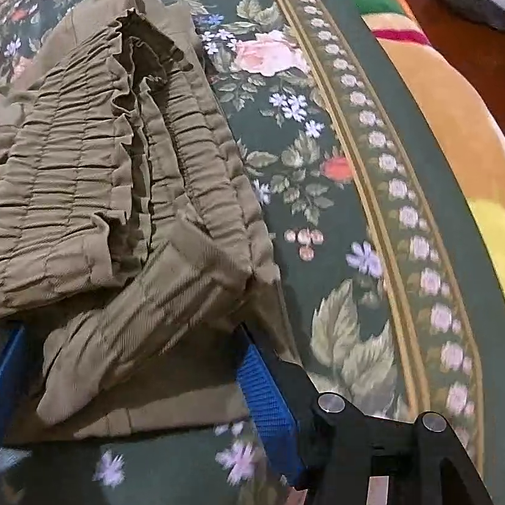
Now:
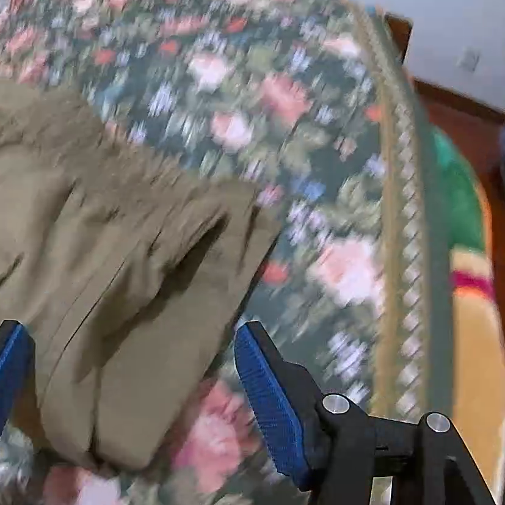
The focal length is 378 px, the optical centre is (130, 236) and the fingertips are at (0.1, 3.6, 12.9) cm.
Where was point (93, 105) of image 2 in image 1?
[20, 47]
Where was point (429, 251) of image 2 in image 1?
[335, 18]
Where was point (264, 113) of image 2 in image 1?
out of view
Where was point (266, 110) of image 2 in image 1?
out of view
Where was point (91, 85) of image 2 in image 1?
[16, 37]
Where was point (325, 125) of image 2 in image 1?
out of view
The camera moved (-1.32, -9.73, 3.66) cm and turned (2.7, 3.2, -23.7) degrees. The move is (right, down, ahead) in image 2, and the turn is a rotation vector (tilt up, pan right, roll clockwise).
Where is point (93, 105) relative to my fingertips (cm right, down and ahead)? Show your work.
Same point in image 1: (20, 47)
Lens distortion: too large to triangulate
Estimated depth ≈ 30.7 cm
Right of the camera ≈ -3.1 cm
Down from the camera ≈ -11.1 cm
Offset = (right, down, depth) - fingertips = (-3.1, -11.1, 30.7) - (0.1, 3.6, 12.9) = (-3.2, -14.7, 17.8) cm
Would closing now pinch that exact spot? no
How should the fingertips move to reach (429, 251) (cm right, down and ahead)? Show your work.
Same point in image 1: (335, 18)
Lens distortion: too large to triangulate
Estimated depth ≈ 21.2 cm
Right of the camera ≈ 22.0 cm
Down from the camera ≈ 1.1 cm
Offset = (right, down, depth) - fingertips = (22.0, 1.1, 21.2) - (0.1, 3.6, 12.9) = (21.9, -2.5, 8.3) cm
Would closing now pinch that exact spot? no
